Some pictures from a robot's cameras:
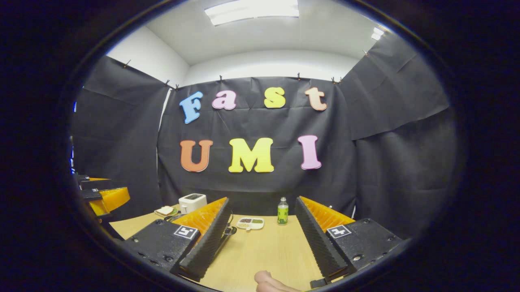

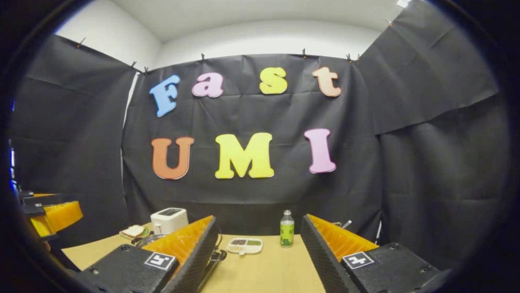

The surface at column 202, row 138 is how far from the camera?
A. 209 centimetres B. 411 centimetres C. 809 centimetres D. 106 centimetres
D. 106 centimetres

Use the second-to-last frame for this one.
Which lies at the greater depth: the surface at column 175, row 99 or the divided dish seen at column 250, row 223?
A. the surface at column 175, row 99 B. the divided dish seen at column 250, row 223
A. the surface at column 175, row 99

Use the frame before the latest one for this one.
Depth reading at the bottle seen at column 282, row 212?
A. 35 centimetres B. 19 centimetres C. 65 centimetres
C. 65 centimetres

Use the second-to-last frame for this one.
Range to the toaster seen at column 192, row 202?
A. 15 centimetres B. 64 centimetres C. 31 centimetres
B. 64 centimetres

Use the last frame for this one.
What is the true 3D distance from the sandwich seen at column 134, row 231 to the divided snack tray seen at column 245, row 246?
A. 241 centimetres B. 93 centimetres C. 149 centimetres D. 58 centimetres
D. 58 centimetres

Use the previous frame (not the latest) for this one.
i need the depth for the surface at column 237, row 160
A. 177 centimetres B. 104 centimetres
B. 104 centimetres

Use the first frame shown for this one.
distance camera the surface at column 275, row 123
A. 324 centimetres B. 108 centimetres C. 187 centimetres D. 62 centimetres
B. 108 centimetres

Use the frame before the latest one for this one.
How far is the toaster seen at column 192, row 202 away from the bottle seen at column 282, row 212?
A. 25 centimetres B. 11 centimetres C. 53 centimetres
C. 53 centimetres

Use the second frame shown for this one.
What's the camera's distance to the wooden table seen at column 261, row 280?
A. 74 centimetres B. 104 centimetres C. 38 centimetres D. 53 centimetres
C. 38 centimetres

